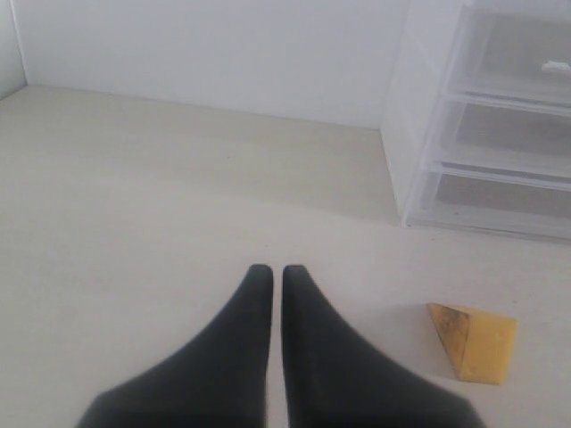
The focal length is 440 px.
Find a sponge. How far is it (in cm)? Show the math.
Position in the image: (473, 341)
Edge pixels: (440, 341), (512, 349)
Apparent span = √((512 - 440)² + (349 - 341)²) = 72 px
Physical span ≈ 5.2 cm
Depth = focal length × physical span / apparent span = 440 × 5.2 / 72 = 31.8 cm
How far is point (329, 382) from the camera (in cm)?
6.2
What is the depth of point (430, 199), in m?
0.46
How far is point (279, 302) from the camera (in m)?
0.10
